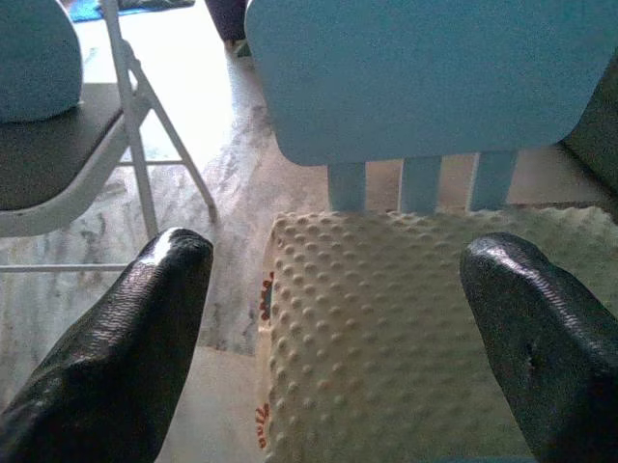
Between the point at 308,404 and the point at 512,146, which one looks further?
the point at 512,146

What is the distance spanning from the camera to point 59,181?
0.534 m

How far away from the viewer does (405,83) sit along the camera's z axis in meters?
0.397

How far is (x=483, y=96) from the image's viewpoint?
1.351 ft

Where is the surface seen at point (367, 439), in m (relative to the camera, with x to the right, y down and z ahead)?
(0.044, 0.173, 0.329)

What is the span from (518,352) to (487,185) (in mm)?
452

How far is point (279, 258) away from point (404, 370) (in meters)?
0.177

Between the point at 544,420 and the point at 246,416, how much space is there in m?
0.744

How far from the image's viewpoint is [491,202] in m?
0.498

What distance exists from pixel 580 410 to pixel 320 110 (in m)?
0.383

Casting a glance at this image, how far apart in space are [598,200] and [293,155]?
92.8 centimetres

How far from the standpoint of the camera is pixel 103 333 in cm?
6.1

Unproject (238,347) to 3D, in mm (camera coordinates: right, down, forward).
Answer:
(-156, 236, 810)

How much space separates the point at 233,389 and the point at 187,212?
49.3 cm

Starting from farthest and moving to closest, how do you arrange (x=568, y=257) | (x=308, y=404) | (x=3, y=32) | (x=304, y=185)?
(x=304, y=185) > (x=3, y=32) > (x=568, y=257) > (x=308, y=404)

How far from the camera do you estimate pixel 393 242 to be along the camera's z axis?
429 millimetres

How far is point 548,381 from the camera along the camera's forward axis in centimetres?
6.8

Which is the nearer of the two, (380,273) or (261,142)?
(380,273)

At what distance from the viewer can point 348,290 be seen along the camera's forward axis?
0.389 metres

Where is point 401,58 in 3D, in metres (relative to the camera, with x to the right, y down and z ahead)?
(0.084, -0.171, 0.381)

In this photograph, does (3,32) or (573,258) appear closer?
(573,258)

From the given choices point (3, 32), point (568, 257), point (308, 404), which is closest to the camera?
point (308, 404)

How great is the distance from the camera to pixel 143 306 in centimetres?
6.7
